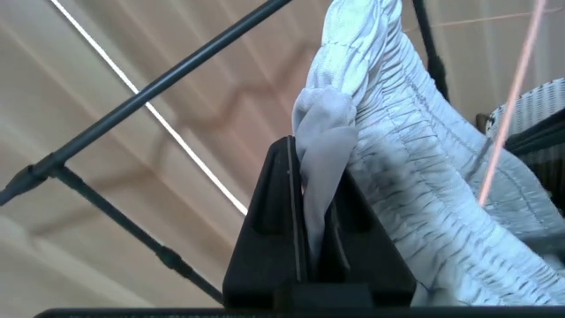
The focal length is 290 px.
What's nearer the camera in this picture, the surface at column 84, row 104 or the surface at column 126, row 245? the surface at column 84, row 104
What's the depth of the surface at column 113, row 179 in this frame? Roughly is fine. 0.71 metres
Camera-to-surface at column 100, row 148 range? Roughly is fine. 0.68 metres
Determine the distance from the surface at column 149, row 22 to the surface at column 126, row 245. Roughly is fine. 0.59 metres
